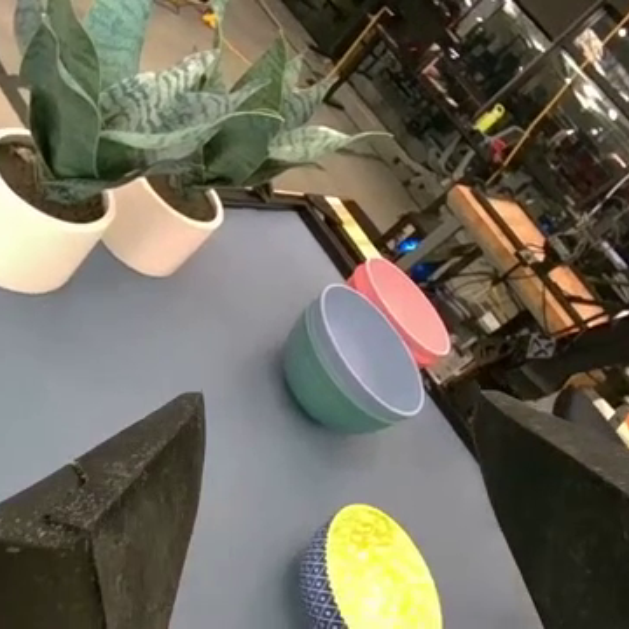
Q: How far away from the viewer does the green bowl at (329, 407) sit?
A: Maybe 21.1 inches.
